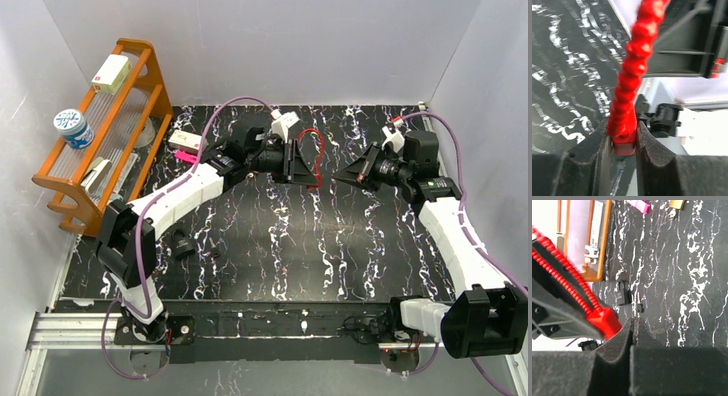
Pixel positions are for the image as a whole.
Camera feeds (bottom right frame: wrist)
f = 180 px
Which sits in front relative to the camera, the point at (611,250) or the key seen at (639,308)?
The key seen at (639,308)
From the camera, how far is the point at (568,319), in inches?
7.1in
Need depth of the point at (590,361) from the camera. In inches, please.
1.4in
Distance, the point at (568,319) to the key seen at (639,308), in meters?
0.370m
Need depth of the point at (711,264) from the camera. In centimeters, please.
33.1cm
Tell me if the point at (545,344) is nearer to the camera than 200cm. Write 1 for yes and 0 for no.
1
